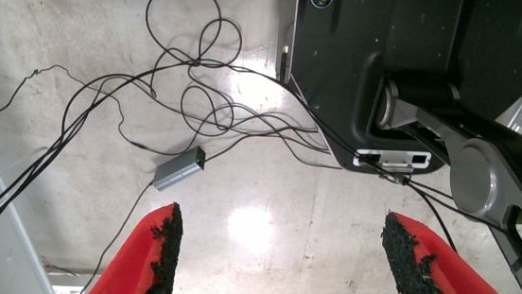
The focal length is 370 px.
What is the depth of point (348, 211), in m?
1.603
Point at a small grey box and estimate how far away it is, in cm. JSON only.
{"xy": [179, 169], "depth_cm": 133.2}
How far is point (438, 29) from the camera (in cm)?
85.8
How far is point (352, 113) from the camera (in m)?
0.931
